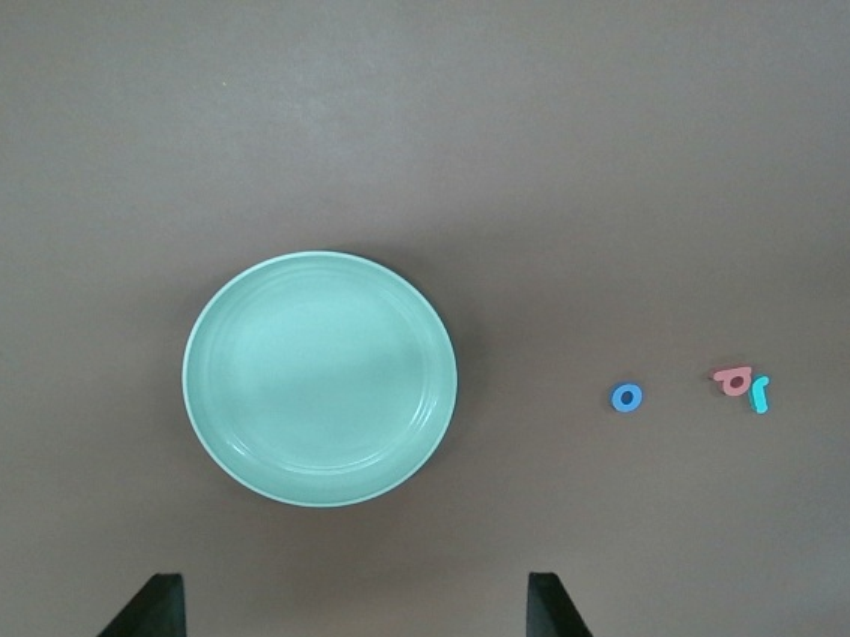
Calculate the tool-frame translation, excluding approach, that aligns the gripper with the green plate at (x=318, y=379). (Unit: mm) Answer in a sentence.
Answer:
Go 48 mm left and 27 mm up.
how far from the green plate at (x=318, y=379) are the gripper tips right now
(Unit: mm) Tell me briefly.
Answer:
Approximately 286 mm.
